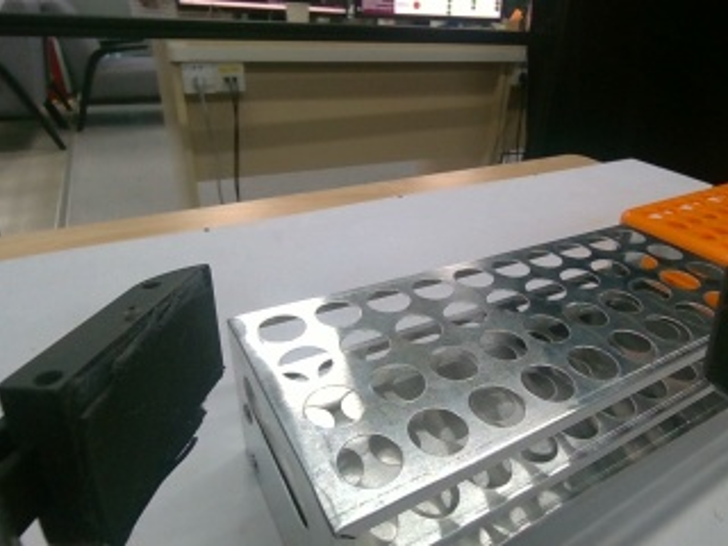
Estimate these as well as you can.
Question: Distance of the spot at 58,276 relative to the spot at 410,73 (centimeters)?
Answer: My estimate is 155.5 centimeters.

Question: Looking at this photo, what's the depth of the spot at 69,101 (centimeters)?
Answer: Maybe 341.0 centimeters.

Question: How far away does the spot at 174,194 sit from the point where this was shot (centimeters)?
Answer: 243.4 centimeters.

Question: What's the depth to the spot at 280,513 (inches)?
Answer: Looks like 7.1 inches.

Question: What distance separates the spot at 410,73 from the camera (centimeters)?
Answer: Depth: 170.8 centimeters.

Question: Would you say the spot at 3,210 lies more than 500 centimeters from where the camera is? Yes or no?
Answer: no

